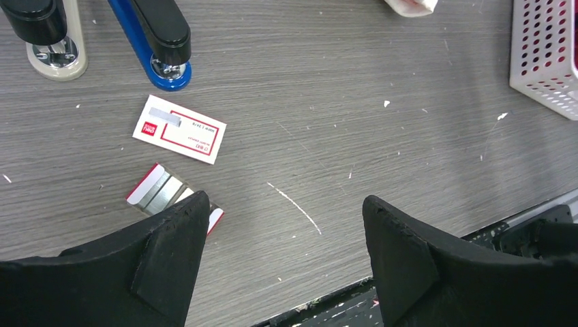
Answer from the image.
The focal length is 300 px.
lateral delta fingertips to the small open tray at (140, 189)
116 mm to the left
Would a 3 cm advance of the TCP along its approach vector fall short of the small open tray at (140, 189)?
yes
